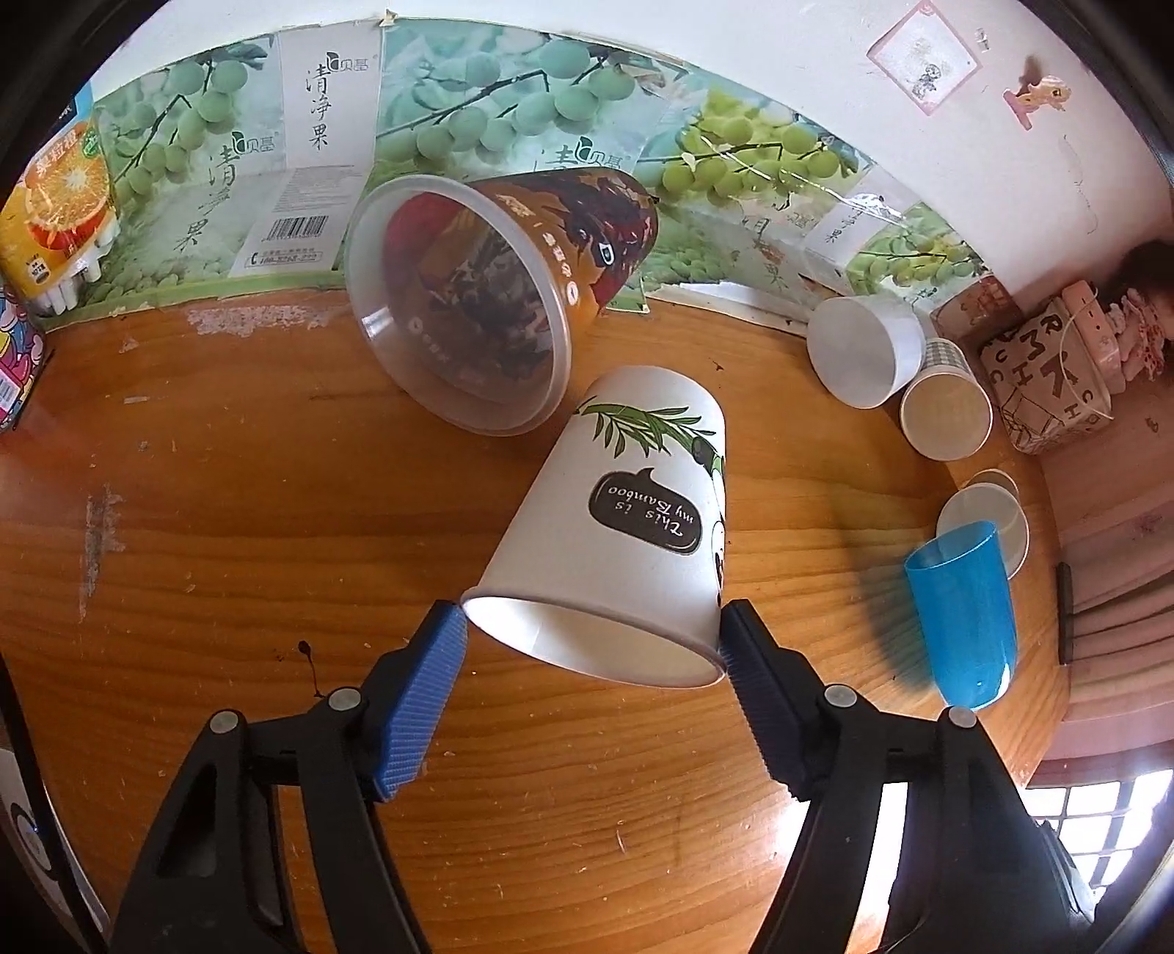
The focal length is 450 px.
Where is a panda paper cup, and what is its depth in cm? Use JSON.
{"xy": [601, 581], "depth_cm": 9.3}
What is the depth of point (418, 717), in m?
0.078
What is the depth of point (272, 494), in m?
0.133
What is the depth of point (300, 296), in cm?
15.7
